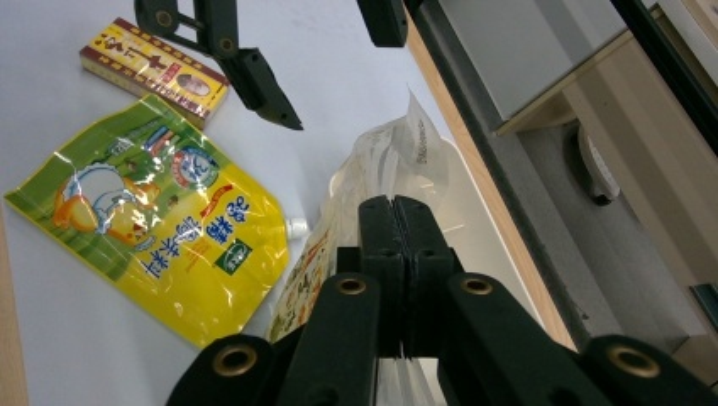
Comparing how far the surface at [615, 256] and the surface at [200, 82] are from the camera, the nearer is the surface at [200, 82].
The distance between the camera and the surface at [342, 295] comes out to 0.07 m.
The distance from the camera to the surface at [635, 158] is 1.20 m.
Between the surface at [613, 232] and the surface at [200, 82], the distance is 1.89 m.
The nearer to the camera, of the surface at [271, 220] and the surface at [613, 232], is the surface at [271, 220].
In this image, the depth of the surface at [490, 70] is roughly 1.54 m.
